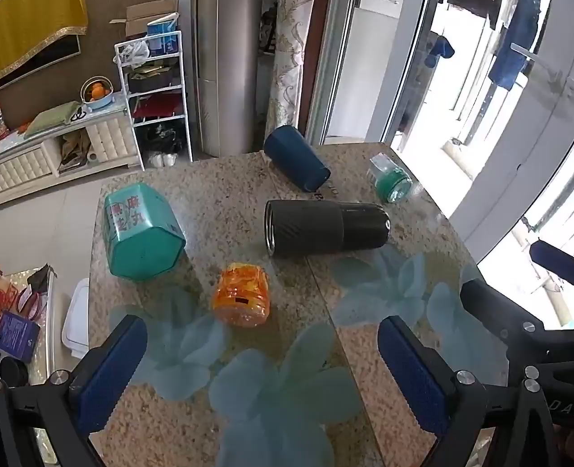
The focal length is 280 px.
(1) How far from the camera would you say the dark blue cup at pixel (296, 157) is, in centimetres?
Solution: The dark blue cup at pixel (296, 157) sits about 40.1 centimetres away.
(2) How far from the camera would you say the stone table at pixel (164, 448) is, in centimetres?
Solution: The stone table at pixel (164, 448) sits about 19.3 centimetres away.
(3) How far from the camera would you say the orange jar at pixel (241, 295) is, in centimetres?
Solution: The orange jar at pixel (241, 295) sits about 25.1 centimetres away.
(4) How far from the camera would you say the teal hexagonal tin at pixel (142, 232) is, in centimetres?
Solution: The teal hexagonal tin at pixel (142, 232) sits about 24.8 centimetres away.
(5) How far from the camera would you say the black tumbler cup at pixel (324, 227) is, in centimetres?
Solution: The black tumbler cup at pixel (324, 227) sits about 31.3 centimetres away.
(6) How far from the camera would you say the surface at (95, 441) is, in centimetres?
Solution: The surface at (95, 441) sits about 17.8 centimetres away.
